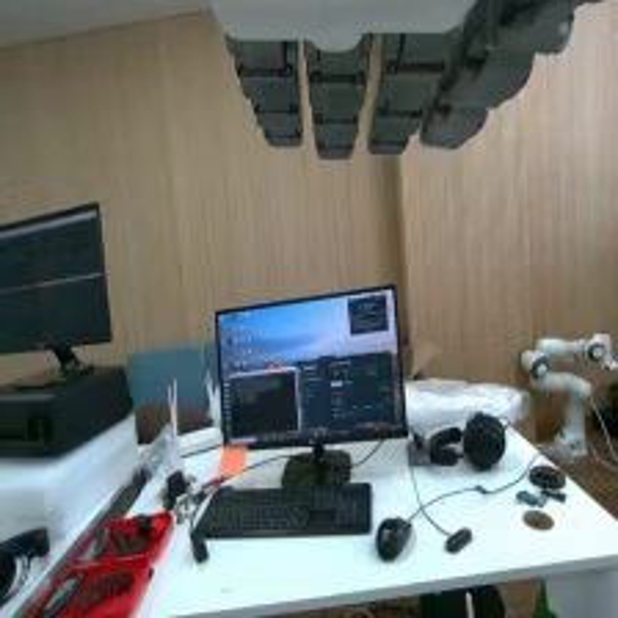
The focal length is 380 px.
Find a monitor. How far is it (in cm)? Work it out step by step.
Position in the image: (315, 371)
Endpoints: (222, 388), (400, 374)
Size in the image = √((400 - 222)² + (388 - 374)²) = 179 px
Real size ≈ 52.6 cm
Depth = focal length × real size / size in the image = 380 × 52.6 / 179 = 111.7 cm
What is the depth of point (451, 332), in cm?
258.5
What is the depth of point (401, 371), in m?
1.060
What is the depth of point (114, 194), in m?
2.765
